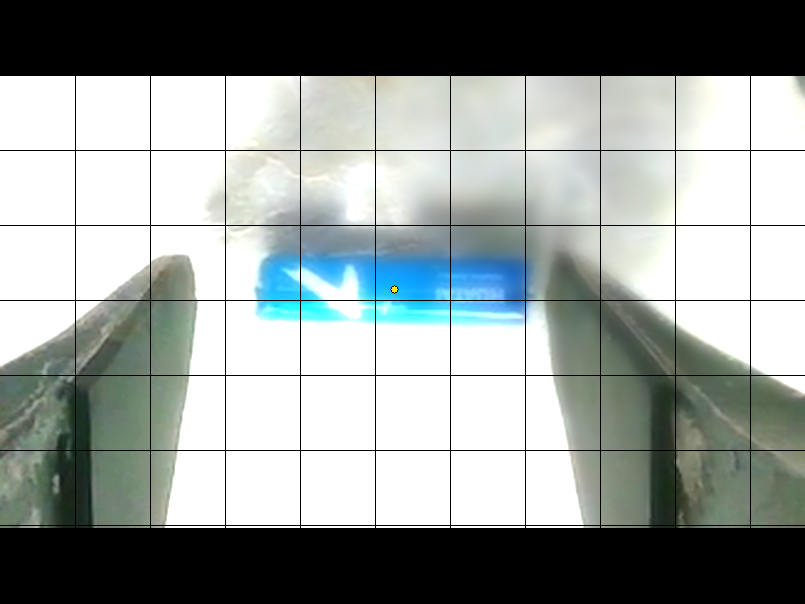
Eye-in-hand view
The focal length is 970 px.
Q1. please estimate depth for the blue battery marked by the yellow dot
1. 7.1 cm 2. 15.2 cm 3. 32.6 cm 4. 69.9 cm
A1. 2.

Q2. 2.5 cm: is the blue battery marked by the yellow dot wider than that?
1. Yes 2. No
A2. 2.

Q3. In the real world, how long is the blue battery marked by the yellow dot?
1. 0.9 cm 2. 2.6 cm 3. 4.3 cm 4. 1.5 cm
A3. 3.

